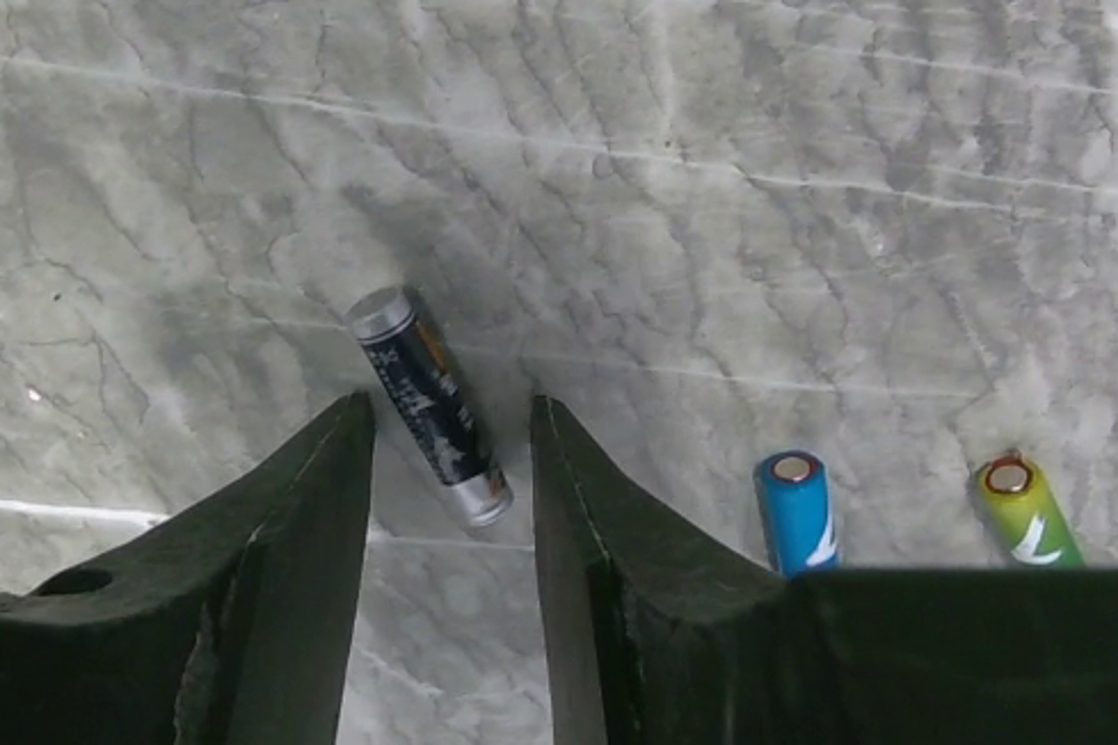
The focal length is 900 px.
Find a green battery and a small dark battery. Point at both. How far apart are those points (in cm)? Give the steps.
Green battery: at (1018, 497), depth: about 14.8 cm
Small dark battery: at (403, 348), depth: about 13.8 cm
Offset across the image: about 10.4 cm
Depth offset = 14.8 - 13.8 = 1.0 cm
Distance = sqrt(offset across the image^2 + depth offset^2) = sqrt(10.4^2 + 1.0^2) = 10.4 cm
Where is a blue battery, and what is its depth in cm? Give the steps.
Position in the image: (789, 476)
Opposite edges: (764, 518), (832, 506)
Size in pixels = sqrt((832 - 764)^2 + (518 - 506)^2) = 69 px
Real size: about 1.1 cm
Depth = focal length * real size / size in pixels = 900 * 1.1 / 69 = 14.3 cm
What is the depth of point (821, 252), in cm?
13.9
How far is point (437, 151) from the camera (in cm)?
13.2
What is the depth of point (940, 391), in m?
0.150
